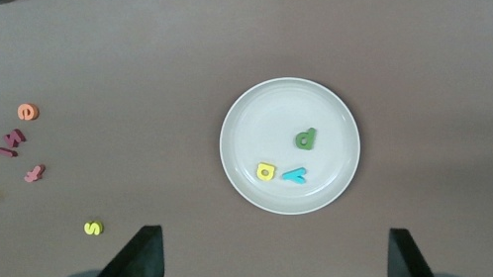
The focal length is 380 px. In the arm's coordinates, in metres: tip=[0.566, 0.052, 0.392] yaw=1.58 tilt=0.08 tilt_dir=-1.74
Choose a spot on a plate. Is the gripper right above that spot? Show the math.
Plate: at (289, 125)
Where the gripper would land: (314, 111)
Gap right in the picture ~ -0.036 m
Gap up in the picture ~ -0.021 m
Picture right, in the arm's axes = (cos(yaw), sin(yaw)) = (cos(1.58), sin(1.58)) = (-0.009, 1.000)
Picture up, in the arm's axes = (-sin(yaw), cos(yaw)) = (-1.000, -0.009)
Move = gap right * picture right + gap up * picture up = -0.036 * (-0.009, 1.000) + (-0.021) * (-1.000, -0.009) = (0.021, -0.036) m
Target = tip + move = (0.566, 0.052) + (0.021, -0.036) = (0.587, 0.016) m
Distance to move = sqrt(0.021**2 + (-0.036)**2) = 0.042 m
Lined up (within 0.02 m)? 0.042 >= 0.02, so no
